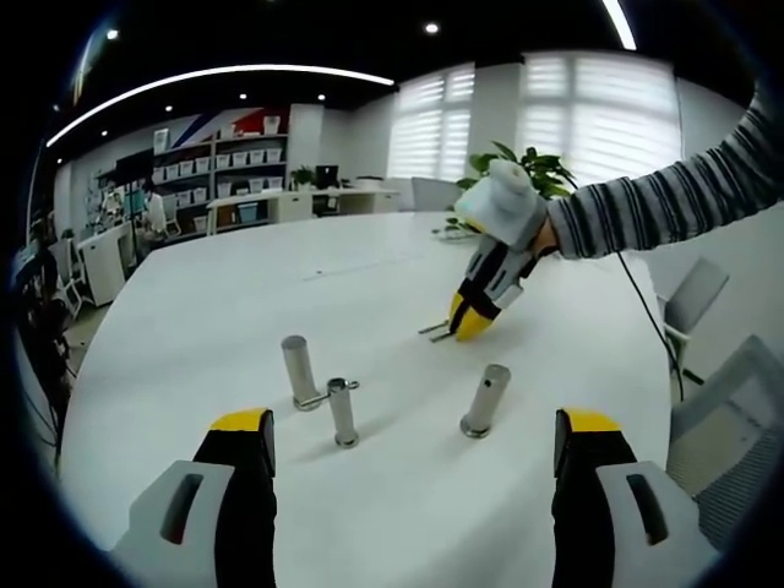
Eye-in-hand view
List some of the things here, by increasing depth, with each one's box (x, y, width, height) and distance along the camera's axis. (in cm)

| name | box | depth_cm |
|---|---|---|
| metal cylinder | [327, 377, 32, 71] | 16.5 |
| metal cylinder | [282, 336, 38, 76] | 17.1 |
| metal cylinder | [459, 364, 52, 75] | 18.0 |
| white desk | [207, 189, 192, 46] | 238.6 |
| white storage bin | [216, 154, 14, 15] | 319.9 |
| white window blind | [387, 64, 87, 117] | 322.1 |
| white storage bin | [232, 152, 17, 16] | 339.5 |
| white storage bin | [217, 183, 16, 15] | 344.3 |
| white storage bin | [263, 115, 18, 20] | 355.7 |
| white storage bin | [266, 148, 16, 15] | 383.6 |

